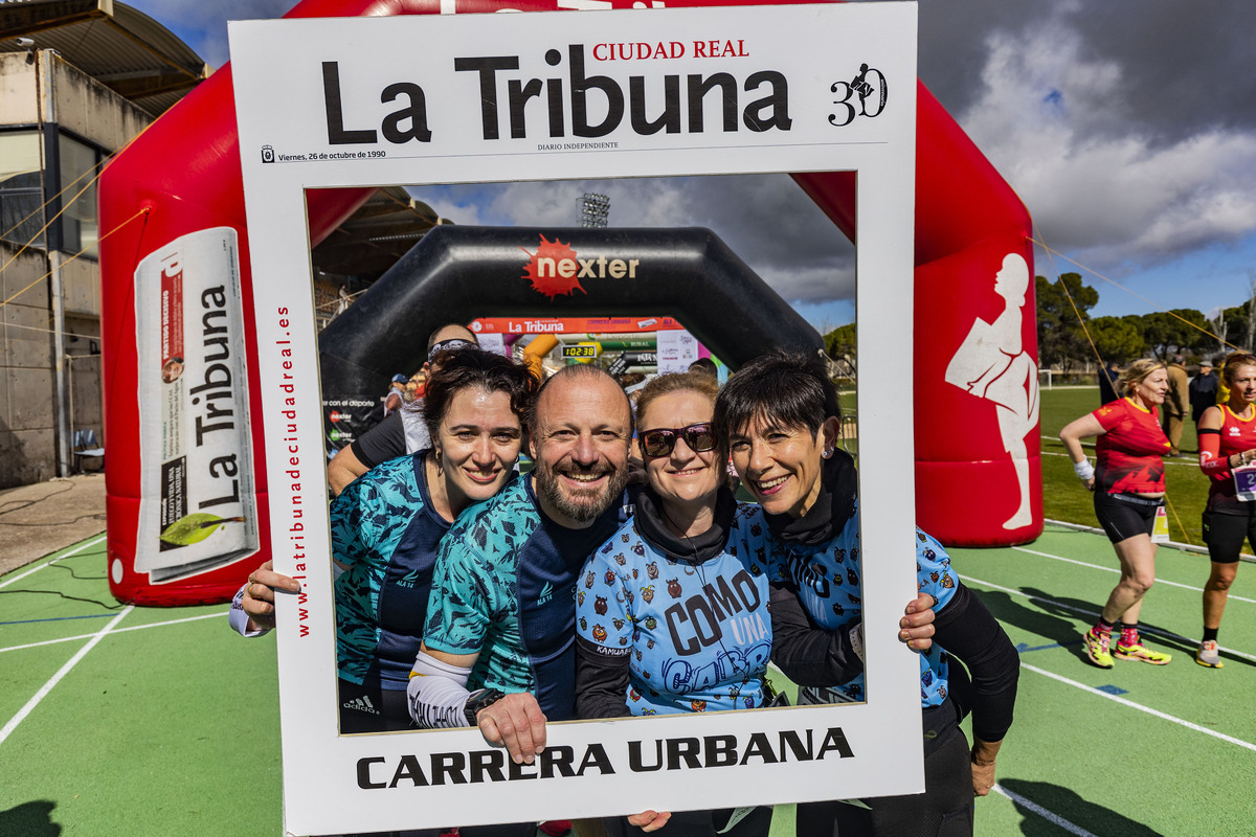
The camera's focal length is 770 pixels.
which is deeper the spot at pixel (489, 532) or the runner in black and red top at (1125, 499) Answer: the runner in black and red top at (1125, 499)
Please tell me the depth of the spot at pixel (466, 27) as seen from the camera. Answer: approx. 1.48 metres
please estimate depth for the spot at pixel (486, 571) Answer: approx. 1.70 metres
